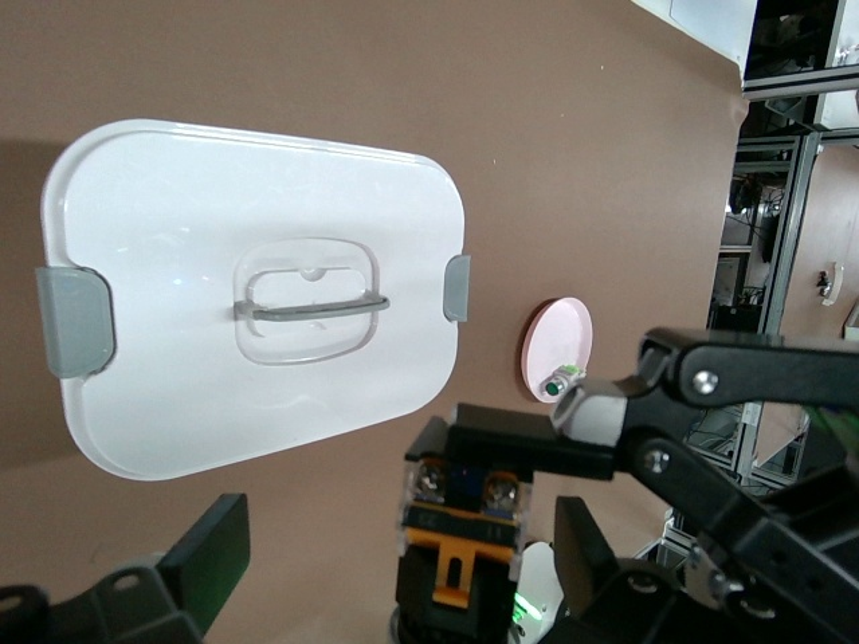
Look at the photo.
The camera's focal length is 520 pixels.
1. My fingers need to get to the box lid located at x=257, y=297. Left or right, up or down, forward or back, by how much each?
Using the gripper's own axes, the move from the fingertips to the box lid located at x=257, y=297 is 11.7 cm to the left, 6.6 cm up and 21.5 cm forward.
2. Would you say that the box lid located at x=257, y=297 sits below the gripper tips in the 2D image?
No.
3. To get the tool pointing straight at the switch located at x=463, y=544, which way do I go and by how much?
To center the switch located at x=463, y=544 on the tool axis, the gripper moves 1.9 cm to the right and 0.3 cm down.
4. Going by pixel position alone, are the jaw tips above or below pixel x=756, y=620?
The jaw tips appear above pixel x=756, y=620 in the camera image.
